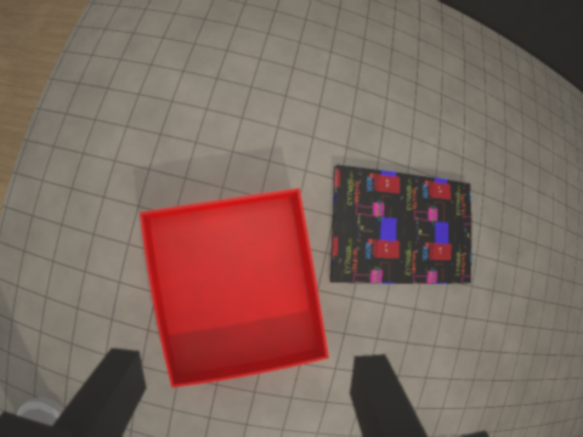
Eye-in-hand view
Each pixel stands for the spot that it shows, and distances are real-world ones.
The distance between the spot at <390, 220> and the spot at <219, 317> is 244 millimeters.
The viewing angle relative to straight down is 13°.
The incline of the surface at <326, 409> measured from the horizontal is 0°.
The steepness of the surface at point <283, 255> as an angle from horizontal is 0°.
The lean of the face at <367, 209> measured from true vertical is 90°.
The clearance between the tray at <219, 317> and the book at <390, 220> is 27 millimeters.
